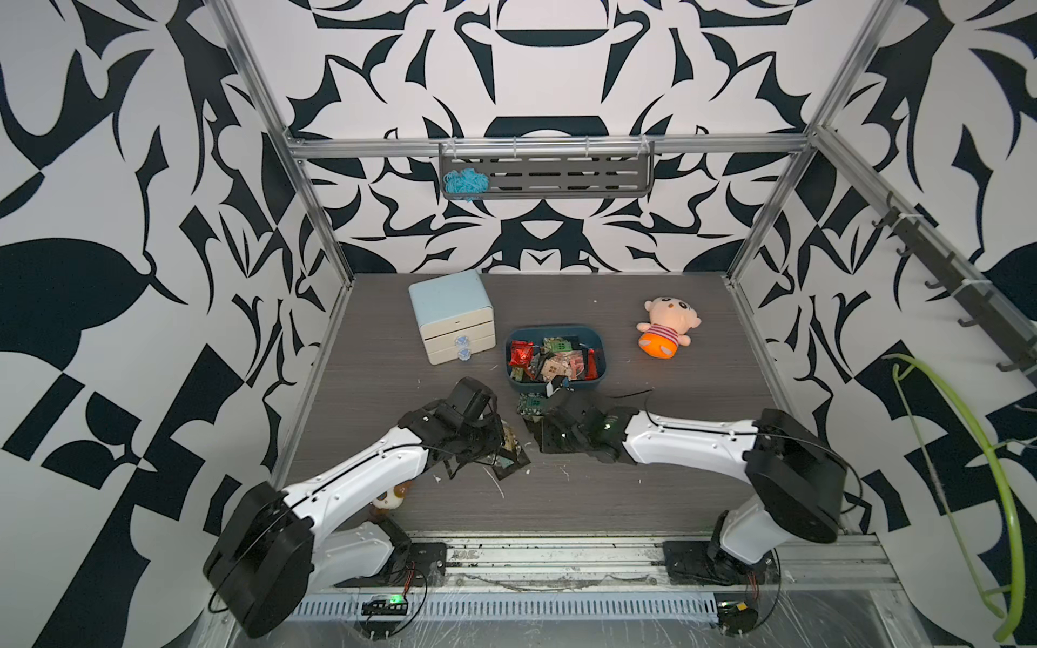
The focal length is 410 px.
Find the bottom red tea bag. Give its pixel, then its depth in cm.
(591, 375), 99.7 cm
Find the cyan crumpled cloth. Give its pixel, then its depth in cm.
(465, 183), 92.1 cm
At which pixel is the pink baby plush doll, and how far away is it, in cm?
(671, 319), 102.5 cm
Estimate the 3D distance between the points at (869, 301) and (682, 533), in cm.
58.0
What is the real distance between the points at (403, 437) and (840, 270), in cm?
92.8
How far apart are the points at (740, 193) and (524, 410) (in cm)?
78.0
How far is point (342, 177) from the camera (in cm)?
100.5
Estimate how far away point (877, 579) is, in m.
0.744
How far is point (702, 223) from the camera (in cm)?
113.7
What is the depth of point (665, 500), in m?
0.830
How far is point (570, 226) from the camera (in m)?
1.134
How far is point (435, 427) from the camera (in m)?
0.601
